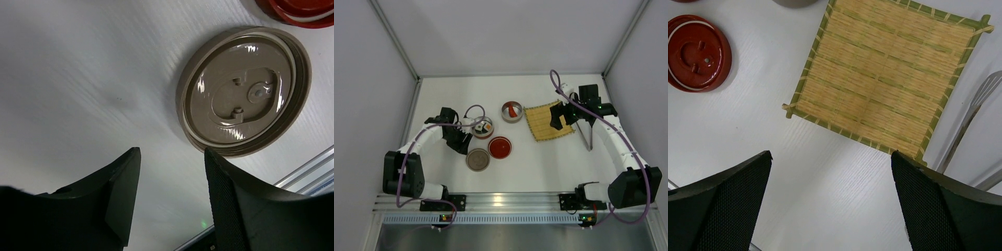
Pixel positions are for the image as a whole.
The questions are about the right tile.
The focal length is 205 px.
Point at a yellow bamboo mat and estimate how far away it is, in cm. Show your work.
Location: (887, 78)
Edge pixels: (816, 35), (951, 93)
Size in the image = sqrt((951 - 816)^2 + (93 - 35)^2) = 147 px
Real size: about 21.1 cm
Distance from the camera = focal length * real size / size in the image = 205 * 21.1 / 147 = 29.4 cm
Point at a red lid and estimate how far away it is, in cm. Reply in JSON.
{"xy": [697, 52], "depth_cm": 32.6}
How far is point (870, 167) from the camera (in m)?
0.32
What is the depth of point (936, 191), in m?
0.09
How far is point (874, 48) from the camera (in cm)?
29.7
